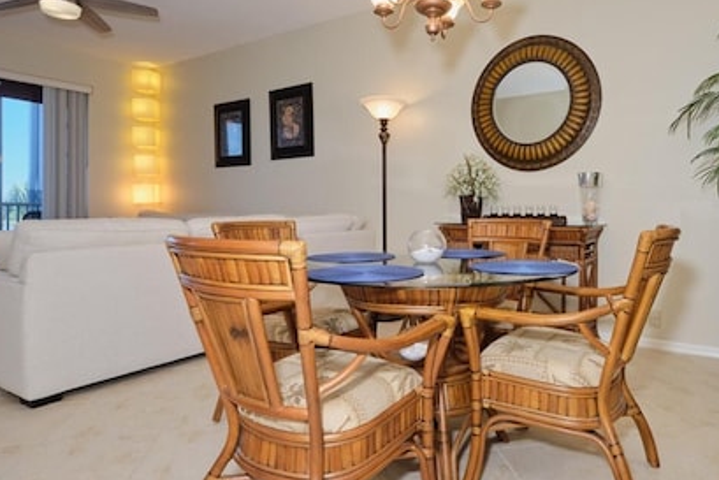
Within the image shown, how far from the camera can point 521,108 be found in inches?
135

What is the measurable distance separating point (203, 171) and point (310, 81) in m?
1.91

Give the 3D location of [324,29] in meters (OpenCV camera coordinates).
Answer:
(-0.31, -1.99, 4.67)

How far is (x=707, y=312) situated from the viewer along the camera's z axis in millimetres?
2788

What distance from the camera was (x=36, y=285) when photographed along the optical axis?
98.5 inches

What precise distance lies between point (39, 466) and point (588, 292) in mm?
2079

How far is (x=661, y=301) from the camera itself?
2.96m

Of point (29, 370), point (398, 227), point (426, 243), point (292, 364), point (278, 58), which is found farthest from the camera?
point (278, 58)

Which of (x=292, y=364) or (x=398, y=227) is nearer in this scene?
(x=292, y=364)

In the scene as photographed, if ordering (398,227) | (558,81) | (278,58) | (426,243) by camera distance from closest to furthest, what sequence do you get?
(426,243) → (558,81) → (398,227) → (278,58)

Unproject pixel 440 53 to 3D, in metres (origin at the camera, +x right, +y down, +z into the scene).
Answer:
(0.66, -1.50, 3.88)

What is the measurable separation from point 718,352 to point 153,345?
324cm

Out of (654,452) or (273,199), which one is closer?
(654,452)

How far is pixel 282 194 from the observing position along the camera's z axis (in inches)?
207

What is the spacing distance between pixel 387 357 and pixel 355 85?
3.13 meters

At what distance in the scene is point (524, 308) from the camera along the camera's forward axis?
2201 millimetres

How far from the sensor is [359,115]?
4483mm

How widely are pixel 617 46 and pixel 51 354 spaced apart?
11.8ft

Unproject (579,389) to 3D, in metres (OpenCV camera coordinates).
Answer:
(0.64, 0.43, 1.40)

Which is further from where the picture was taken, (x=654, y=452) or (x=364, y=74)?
(x=364, y=74)

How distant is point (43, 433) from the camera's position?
2290mm

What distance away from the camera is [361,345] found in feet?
3.88

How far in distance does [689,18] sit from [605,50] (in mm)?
508
